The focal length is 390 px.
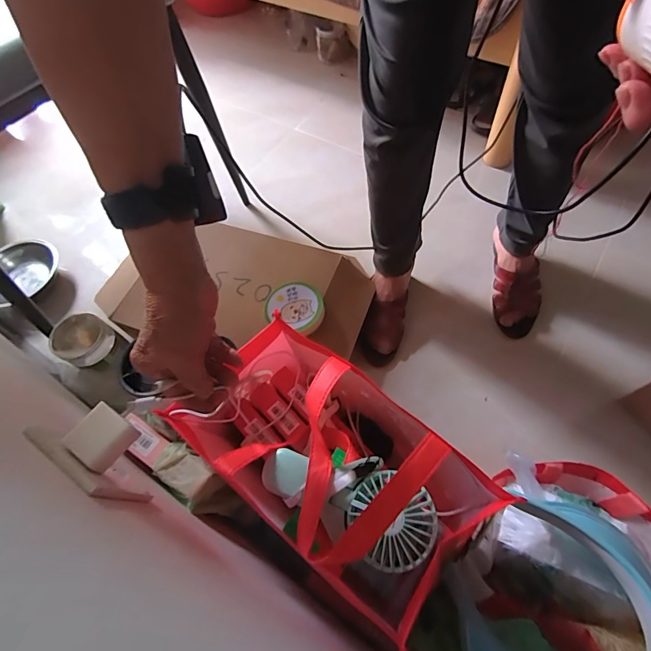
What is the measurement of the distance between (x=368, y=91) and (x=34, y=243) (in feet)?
2.67

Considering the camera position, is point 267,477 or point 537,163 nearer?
point 267,477

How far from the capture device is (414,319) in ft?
2.38

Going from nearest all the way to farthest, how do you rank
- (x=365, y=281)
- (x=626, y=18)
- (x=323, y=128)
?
(x=626, y=18) < (x=365, y=281) < (x=323, y=128)

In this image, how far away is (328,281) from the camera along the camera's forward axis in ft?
2.30

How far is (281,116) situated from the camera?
1.04m

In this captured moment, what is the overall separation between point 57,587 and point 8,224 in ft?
2.68

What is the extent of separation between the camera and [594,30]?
377 mm

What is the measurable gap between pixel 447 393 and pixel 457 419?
45mm

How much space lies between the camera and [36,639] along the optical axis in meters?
0.79

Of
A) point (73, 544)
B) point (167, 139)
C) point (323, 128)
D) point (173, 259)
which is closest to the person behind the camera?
point (167, 139)

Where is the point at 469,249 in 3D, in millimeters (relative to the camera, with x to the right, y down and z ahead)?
(360, -191, 949)

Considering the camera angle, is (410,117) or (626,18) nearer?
(626,18)

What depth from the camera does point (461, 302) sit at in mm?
762

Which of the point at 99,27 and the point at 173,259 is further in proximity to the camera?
the point at 173,259

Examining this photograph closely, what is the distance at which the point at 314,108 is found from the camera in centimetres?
105.2

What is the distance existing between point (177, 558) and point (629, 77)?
42.86 inches

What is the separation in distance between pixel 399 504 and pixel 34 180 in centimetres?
117.3

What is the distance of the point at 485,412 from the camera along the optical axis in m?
0.66

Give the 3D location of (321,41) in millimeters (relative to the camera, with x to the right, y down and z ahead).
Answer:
(-10, -838, 1109)

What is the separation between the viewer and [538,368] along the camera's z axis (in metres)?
0.69

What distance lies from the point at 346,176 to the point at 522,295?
0.51 m

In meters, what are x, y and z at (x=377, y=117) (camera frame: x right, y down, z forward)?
(0.063, -0.249, 0.451)
